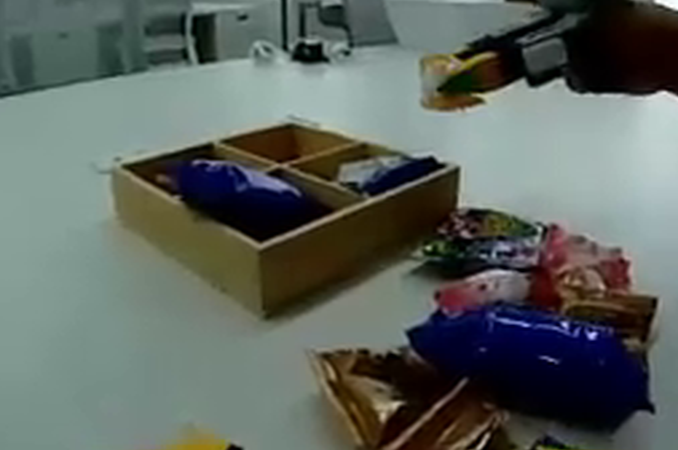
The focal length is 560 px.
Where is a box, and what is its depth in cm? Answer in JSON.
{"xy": [263, 274], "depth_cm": 31.1}
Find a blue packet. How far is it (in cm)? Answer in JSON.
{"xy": [553, 368], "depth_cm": 23.2}
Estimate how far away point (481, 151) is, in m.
0.642
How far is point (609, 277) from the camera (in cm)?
33.5
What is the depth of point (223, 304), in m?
0.332
